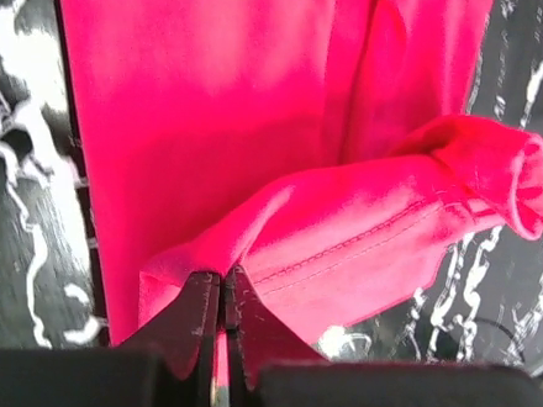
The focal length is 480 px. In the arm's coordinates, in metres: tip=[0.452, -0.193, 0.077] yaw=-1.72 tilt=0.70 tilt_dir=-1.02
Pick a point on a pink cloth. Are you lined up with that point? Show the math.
Pink cloth: pixel (273, 63)
Spot straight below the gripper: (147, 209)
Error right in the image ≈ 0.058 m
Error up in the image ≈ 0.053 m
Image right, in the arm's axes = (cos(yaw), sin(yaw)) = (cos(-1.72), sin(-1.72)) = (-0.149, -0.989)
Image up, in the arm's axes = (-sin(yaw), cos(yaw)) = (0.989, -0.149)
Move = error right × image right + error up × image up = 0.058 × (-0.149, -0.989) + 0.053 × (0.989, -0.149) = (0.044, -0.065) m
New position = tip + move = (0.452, -0.193) + (0.044, -0.065) = (0.496, -0.258) m
Distance to move = √(0.044² + (-0.065)²) = 0.078 m
Lined up (within 0.02 m)? 0.078 ≥ 0.02, so no
